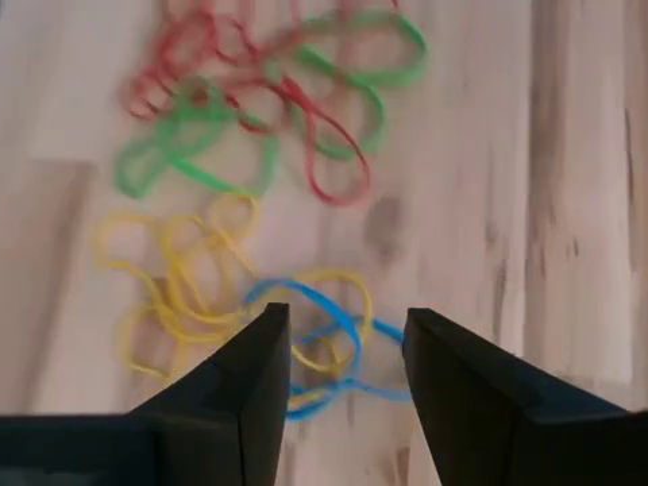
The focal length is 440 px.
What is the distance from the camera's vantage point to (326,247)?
0.680 feet

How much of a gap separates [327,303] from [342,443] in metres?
0.060

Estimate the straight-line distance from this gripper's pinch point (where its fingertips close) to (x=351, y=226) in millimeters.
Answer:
103

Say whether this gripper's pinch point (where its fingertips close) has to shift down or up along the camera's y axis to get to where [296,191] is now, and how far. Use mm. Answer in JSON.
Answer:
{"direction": "up", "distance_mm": 45}

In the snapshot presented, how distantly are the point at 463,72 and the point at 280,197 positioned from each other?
0.367 feet

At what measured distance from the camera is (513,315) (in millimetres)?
193

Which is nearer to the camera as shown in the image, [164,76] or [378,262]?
[378,262]

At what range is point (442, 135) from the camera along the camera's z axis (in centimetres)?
21.5

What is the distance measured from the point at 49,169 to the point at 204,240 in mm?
99

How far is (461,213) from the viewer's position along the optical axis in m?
0.206

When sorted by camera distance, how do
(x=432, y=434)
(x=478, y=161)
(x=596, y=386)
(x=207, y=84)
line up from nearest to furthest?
(x=432, y=434) < (x=596, y=386) < (x=478, y=161) < (x=207, y=84)

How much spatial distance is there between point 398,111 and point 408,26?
50mm

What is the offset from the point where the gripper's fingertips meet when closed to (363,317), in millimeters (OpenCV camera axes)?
(11, 15, 89)

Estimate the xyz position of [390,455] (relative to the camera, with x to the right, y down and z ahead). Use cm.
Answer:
(2.8, 9.0, 18.4)

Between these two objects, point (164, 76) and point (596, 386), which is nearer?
point (596, 386)

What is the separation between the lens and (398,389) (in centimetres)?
19.0

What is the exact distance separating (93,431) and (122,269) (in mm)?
197

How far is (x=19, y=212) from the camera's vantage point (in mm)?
225

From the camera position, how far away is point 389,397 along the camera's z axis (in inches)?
7.47

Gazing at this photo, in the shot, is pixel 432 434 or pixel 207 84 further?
pixel 207 84

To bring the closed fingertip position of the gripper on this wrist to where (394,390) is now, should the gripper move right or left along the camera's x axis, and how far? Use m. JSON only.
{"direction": "right", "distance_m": 0.023}

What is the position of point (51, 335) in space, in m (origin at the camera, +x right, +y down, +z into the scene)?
(-0.133, 0.045, 0.208)

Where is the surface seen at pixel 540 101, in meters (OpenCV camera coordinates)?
(0.105, -0.068, 0.215)

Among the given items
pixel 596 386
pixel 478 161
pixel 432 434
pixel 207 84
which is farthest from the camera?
pixel 207 84

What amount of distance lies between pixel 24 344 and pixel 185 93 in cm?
15.0

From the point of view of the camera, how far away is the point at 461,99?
219mm

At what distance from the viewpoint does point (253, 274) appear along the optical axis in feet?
0.679
